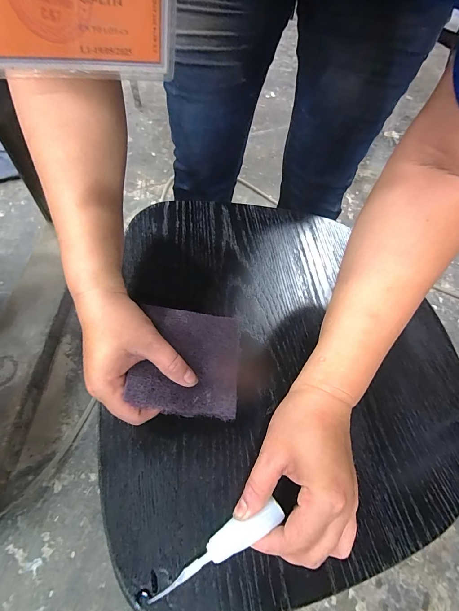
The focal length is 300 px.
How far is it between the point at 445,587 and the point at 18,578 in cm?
83.0

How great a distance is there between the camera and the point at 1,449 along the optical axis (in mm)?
554

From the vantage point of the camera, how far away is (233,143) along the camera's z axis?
1.690 ft

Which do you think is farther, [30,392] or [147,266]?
[30,392]

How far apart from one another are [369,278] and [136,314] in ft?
0.649

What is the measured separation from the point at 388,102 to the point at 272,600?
0.586m

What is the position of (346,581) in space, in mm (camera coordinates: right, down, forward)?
(90, 211, 233)

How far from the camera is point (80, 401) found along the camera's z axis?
0.734m

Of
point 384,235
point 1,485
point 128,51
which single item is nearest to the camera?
point 128,51

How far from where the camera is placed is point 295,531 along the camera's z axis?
8.02 inches

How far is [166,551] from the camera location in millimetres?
231

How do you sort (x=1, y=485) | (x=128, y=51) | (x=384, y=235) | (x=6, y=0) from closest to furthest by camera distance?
(x=6, y=0) → (x=128, y=51) → (x=384, y=235) → (x=1, y=485)

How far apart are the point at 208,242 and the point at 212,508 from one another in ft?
0.968

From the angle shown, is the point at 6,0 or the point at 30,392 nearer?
the point at 6,0

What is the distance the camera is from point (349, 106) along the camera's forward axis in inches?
16.65

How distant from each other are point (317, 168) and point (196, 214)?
22.3 cm

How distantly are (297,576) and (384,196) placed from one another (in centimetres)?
31.7

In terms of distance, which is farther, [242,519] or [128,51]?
[242,519]

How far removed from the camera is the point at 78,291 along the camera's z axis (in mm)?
254

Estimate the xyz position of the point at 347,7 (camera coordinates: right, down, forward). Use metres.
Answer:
(0.144, -0.364, 0.371)

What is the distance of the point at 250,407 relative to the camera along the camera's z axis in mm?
304

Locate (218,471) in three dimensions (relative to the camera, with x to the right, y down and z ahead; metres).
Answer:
(-0.010, 0.147, 0.268)

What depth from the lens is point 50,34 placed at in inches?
5.80
